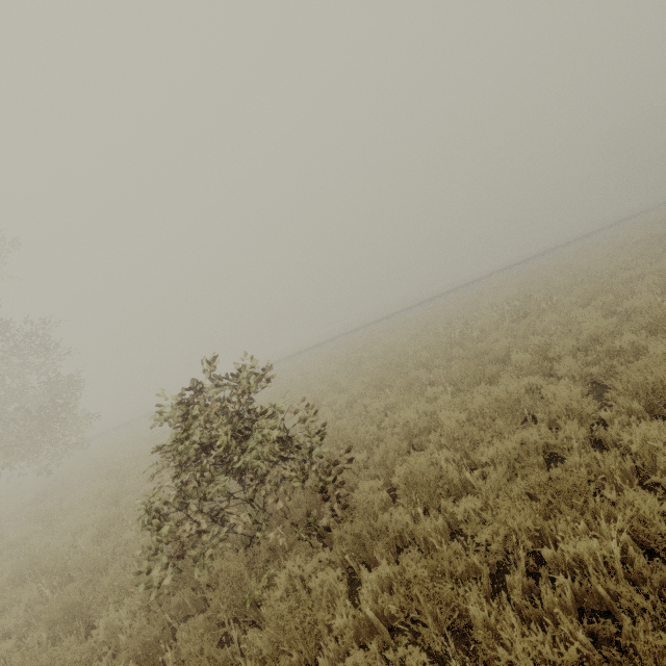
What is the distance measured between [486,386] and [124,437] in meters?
25.0

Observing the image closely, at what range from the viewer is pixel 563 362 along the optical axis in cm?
698

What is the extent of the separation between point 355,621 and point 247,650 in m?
1.13

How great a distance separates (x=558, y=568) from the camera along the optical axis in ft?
10.4

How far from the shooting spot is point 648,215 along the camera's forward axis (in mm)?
27094

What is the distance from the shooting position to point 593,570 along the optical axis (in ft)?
9.45

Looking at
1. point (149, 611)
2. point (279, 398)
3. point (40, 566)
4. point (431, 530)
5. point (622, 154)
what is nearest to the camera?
point (431, 530)

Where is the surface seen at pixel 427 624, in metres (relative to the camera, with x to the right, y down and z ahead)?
(0.86, 2.68, 3.06)

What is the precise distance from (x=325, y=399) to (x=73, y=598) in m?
7.31

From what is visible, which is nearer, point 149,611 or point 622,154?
point 149,611

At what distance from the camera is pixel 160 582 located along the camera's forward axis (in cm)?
434

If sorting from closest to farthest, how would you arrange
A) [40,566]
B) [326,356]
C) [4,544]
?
[40,566], [4,544], [326,356]

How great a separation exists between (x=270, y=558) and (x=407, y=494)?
216 cm

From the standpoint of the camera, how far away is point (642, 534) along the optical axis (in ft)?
10.2

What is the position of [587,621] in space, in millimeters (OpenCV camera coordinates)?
(2113, 2398, 2766)

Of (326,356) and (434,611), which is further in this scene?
(326,356)

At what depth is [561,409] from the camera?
510 centimetres

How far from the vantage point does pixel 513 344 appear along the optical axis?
9023mm

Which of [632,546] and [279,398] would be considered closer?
[632,546]

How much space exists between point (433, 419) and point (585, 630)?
14.8 feet

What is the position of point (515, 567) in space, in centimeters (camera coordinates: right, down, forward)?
(190, 244, 346)

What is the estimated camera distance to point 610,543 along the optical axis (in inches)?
116

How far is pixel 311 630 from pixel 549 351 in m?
7.14
